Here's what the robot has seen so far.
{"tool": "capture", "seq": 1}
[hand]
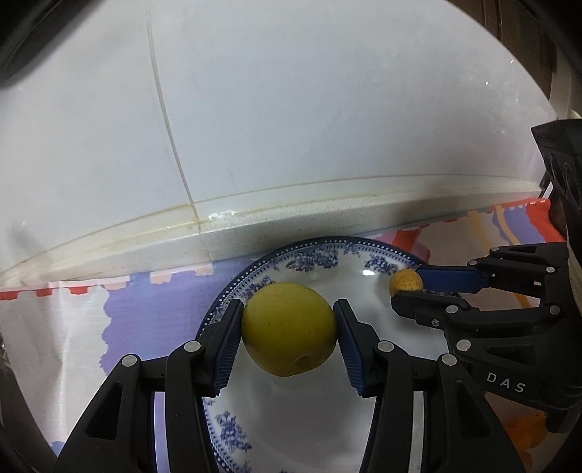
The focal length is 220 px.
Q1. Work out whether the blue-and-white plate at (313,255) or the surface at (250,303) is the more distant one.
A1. The blue-and-white plate at (313,255)

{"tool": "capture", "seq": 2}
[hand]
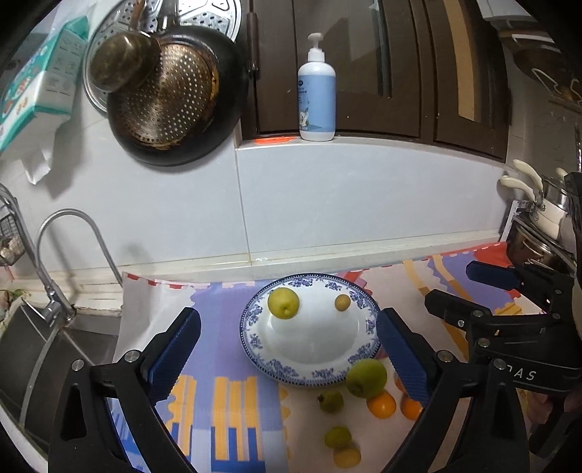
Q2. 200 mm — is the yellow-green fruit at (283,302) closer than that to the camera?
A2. Nope

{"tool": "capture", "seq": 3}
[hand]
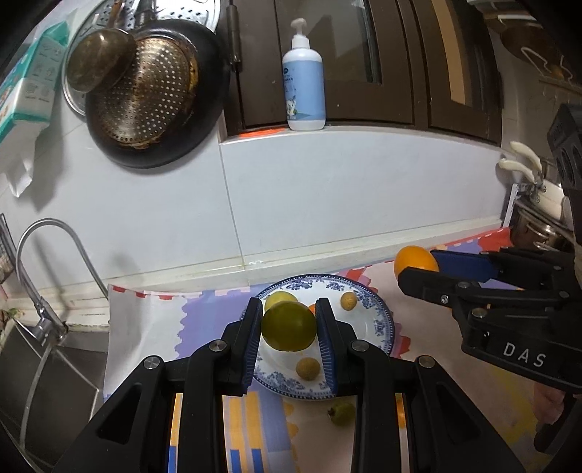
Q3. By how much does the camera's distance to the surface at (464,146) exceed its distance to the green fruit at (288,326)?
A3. 216 mm

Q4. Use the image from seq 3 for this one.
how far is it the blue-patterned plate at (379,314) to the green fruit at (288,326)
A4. 240 mm

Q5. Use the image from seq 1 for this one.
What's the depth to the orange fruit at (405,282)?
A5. 135 mm

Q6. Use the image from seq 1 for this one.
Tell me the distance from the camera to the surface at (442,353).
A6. 128 mm

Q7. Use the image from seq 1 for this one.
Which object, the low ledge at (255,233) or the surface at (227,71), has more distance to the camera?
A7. The low ledge at (255,233)

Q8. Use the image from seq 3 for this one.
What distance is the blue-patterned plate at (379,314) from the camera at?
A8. 294 mm

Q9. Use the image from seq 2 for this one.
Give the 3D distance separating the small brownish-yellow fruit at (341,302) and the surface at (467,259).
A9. 376 mm

